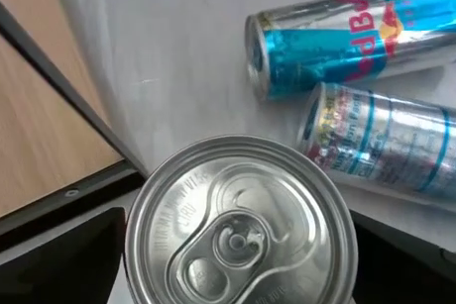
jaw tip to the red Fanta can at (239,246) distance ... 3.4cm
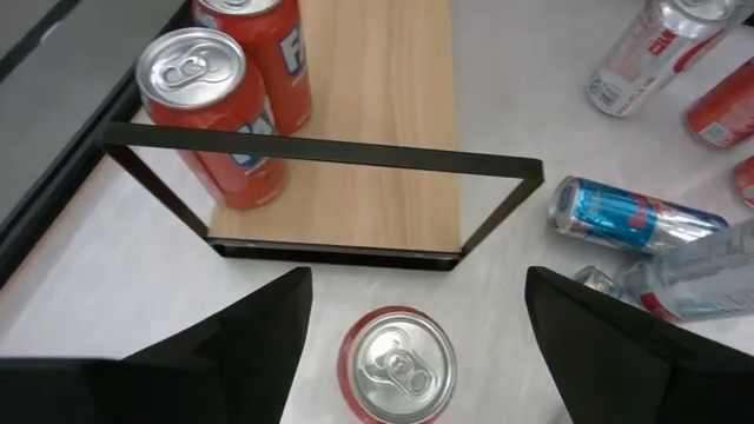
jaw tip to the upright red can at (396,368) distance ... 9.8cm
